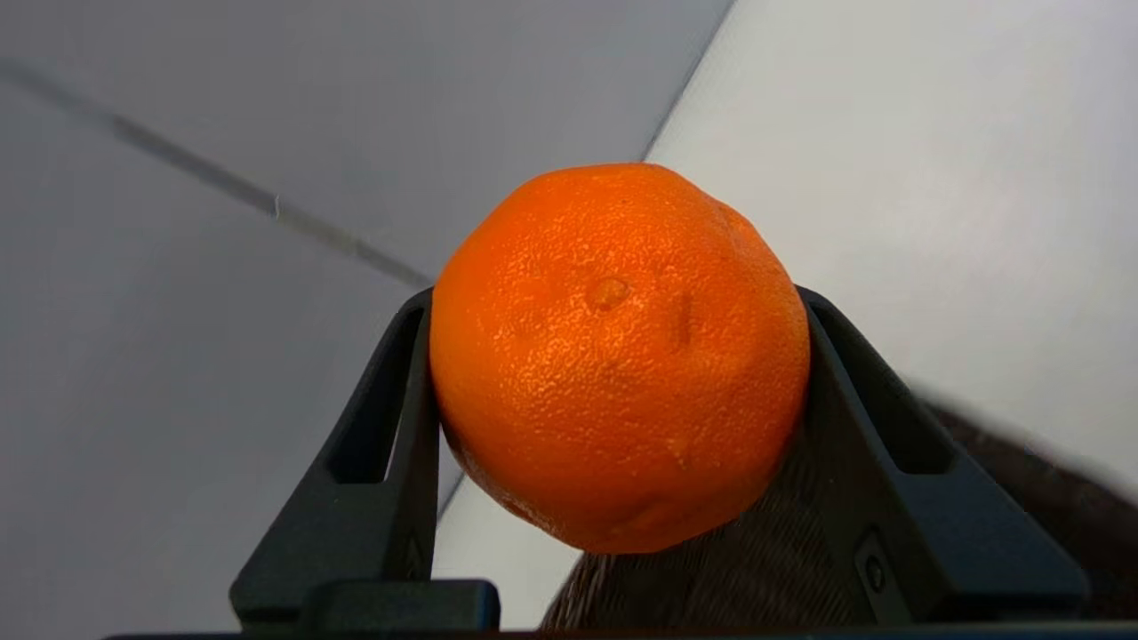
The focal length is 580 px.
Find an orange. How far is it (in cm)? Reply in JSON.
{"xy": [622, 334], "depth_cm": 8.2}
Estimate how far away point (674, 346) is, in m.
0.083
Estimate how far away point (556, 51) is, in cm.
34.0
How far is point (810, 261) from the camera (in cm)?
36.4
